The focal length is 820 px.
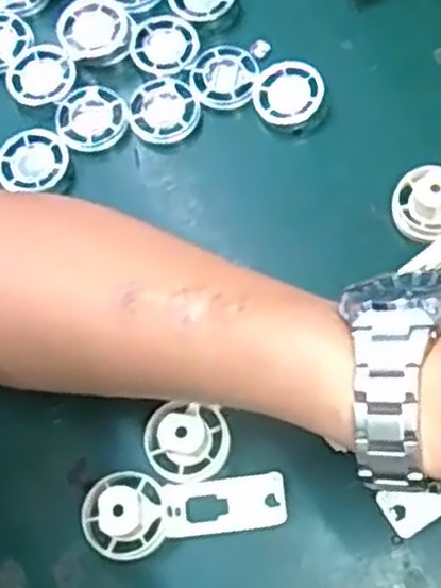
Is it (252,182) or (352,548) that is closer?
(352,548)

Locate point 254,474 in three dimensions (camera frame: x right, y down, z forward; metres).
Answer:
(0.017, 0.088, 0.390)

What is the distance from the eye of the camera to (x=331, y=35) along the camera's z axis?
48.0 centimetres

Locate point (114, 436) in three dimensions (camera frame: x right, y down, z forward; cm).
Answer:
(-5.2, 7.1, 41.2)

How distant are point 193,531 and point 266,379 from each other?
0.14 meters

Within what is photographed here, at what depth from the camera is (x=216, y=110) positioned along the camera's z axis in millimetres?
470

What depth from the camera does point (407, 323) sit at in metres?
0.26

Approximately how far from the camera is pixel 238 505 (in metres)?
0.39

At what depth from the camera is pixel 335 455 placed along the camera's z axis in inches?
15.33

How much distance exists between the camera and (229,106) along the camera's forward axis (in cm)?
46.9

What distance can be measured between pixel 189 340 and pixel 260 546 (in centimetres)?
13.2

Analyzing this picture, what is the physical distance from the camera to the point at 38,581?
1.294 feet

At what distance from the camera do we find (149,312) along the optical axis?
12.20 inches

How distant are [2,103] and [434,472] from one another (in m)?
0.35

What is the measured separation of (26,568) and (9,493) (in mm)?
38

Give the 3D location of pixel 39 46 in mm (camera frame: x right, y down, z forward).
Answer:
(-102, -141, 491)

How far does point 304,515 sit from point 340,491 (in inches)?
0.81

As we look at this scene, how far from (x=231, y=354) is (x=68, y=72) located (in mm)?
258

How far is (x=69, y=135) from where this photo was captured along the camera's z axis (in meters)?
0.47
